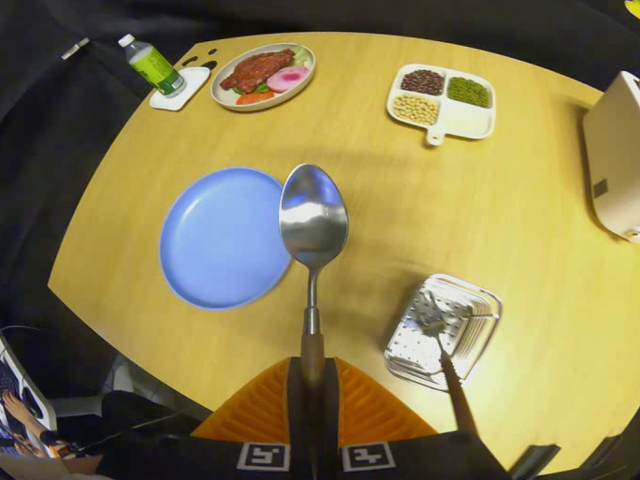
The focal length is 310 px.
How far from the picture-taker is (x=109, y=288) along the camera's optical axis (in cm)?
42.2

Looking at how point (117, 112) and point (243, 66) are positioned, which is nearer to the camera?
point (243, 66)

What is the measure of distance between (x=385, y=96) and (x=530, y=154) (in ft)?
0.792

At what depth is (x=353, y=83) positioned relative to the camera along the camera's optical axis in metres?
0.449

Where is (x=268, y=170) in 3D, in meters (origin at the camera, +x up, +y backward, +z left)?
(0.113, -0.421, 0.073)

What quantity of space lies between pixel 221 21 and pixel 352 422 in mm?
914

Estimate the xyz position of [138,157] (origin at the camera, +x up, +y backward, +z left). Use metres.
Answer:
(0.186, -0.506, 0.353)

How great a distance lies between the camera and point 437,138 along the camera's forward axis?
0.362 m

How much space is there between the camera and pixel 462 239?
330 mm

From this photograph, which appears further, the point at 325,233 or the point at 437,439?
the point at 325,233

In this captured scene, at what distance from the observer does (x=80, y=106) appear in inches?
26.53

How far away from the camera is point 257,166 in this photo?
429 mm

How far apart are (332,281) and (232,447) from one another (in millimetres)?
288

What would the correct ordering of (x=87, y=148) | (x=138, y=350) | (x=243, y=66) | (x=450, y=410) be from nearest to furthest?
(x=450, y=410), (x=138, y=350), (x=243, y=66), (x=87, y=148)

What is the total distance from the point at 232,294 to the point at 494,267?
312 mm

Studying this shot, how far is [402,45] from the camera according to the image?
0.465 meters

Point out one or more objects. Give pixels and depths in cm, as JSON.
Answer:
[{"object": "table", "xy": [552, 287], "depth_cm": 28.3}, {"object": "spoon", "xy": [313, 221], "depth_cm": 16.5}]

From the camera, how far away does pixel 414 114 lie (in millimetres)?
384
